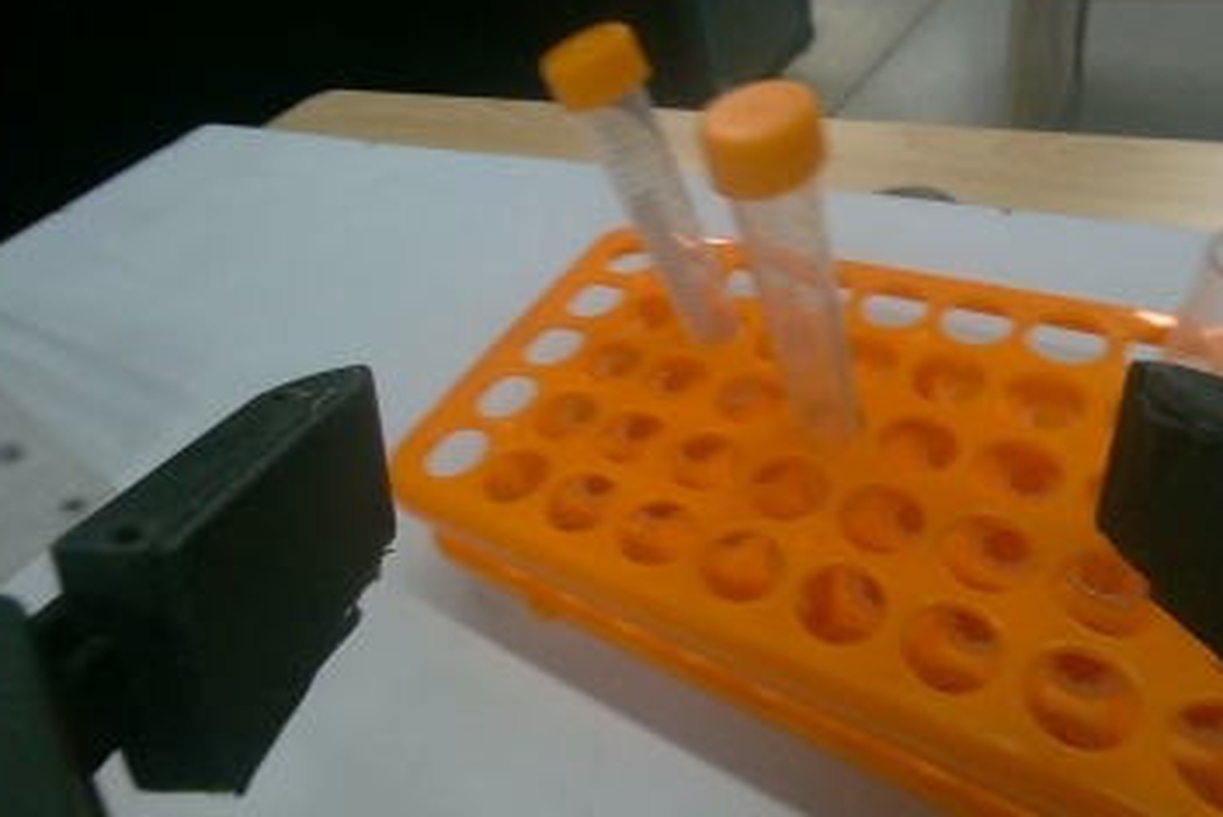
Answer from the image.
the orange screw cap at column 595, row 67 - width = 2.1 centimeters
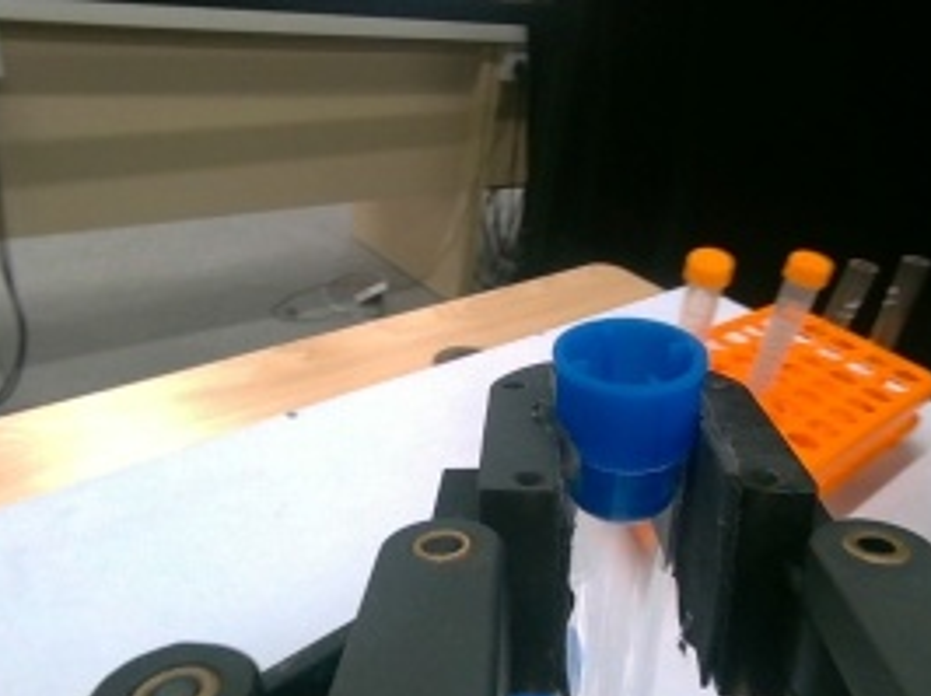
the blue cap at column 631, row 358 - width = 1.7 centimeters
